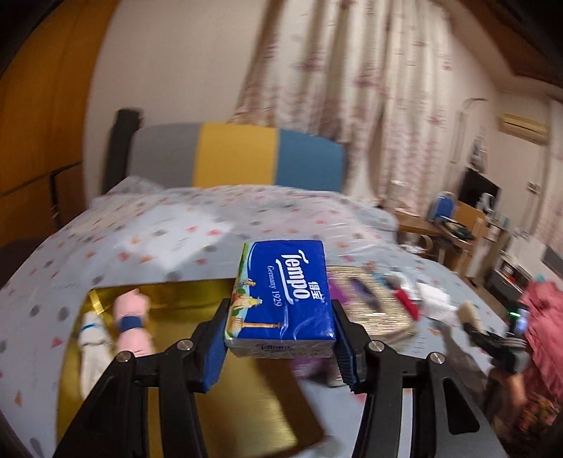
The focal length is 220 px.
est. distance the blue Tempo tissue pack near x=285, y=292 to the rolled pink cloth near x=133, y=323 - 9.9in.
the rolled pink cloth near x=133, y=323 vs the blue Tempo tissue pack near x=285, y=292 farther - The rolled pink cloth.
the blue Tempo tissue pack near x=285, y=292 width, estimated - 1.9in.
